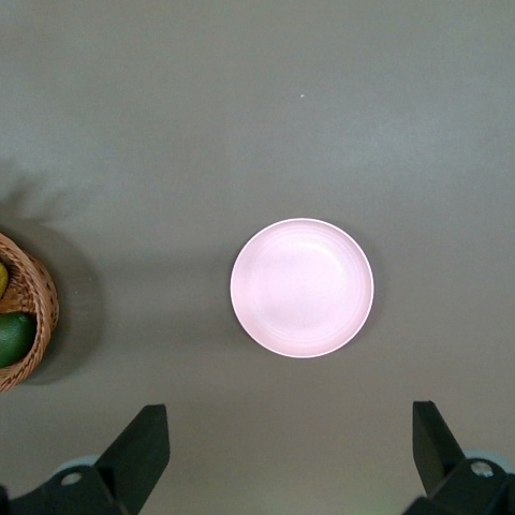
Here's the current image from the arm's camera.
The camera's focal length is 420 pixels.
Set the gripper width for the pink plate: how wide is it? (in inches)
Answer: 7.8 in
